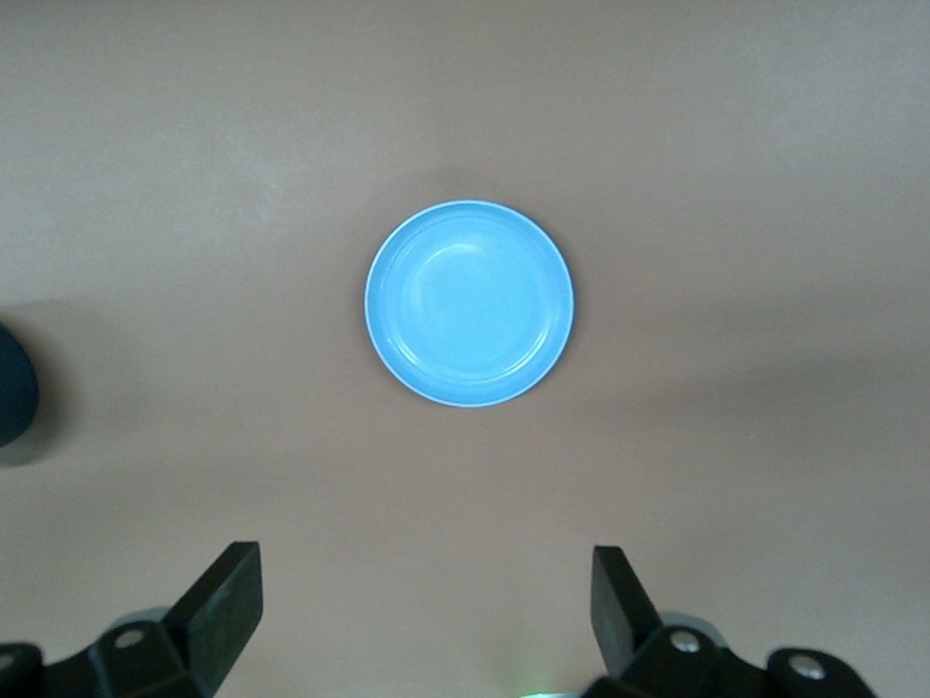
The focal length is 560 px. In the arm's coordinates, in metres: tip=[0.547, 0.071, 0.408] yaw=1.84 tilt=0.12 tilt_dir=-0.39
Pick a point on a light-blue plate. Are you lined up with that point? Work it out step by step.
Light-blue plate: at (470, 301)
Spot straight below the gripper: (484, 325)
Gap right in the image ≈ -0.013 m
Gap up in the image ≈ 0.023 m
Image right, in the arm's axes = (cos(yaw), sin(yaw)) = (cos(1.84), sin(1.84)) = (-0.266, 0.964)
Image up, in the arm's axes = (-sin(yaw), cos(yaw)) = (-0.964, -0.266)
Move = gap right × image right + gap up × image up = -0.013 × (-0.266, 0.964) + 0.023 × (-0.964, -0.266) = (-0.019, -0.019) m
Goal = tip + move = (0.547, 0.071) + (-0.019, -0.019) = (0.528, 0.052) m
Length of the move = √((-0.019)² + (-0.019)²) = 0.027 m
Lined up (within 0.02 m)? 0.027 ≥ 0.02, so no
